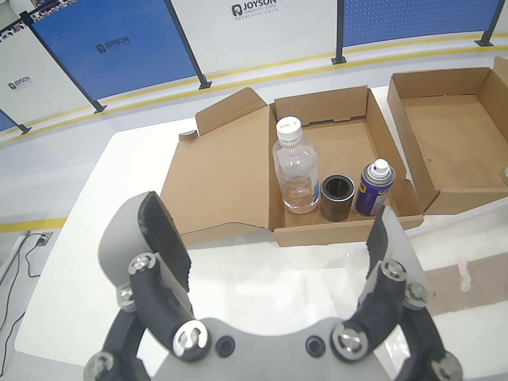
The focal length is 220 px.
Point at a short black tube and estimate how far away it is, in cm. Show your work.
Pixel: (337, 197)
Edge pixels: (320, 197), (352, 199)
Apparent size = sqrt((352 - 320)^2 + (199 - 197)^2) = 32 px
True size ≈ 4.7 cm
Depth = focal length * true size / apparent size = 220 * 4.7 / 32 = 32.3 cm
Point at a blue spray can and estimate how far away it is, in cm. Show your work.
Pixel: (375, 188)
Edge pixels: (359, 180), (387, 194)
Apparent size = sqrt((387 - 359)^2 + (194 - 180)^2) = 31 px
True size ≈ 4.3 cm
Depth = focal length * true size / apparent size = 220 * 4.3 / 31 = 30.5 cm
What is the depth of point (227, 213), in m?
0.37
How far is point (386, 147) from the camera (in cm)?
38.6
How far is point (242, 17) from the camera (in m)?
1.92
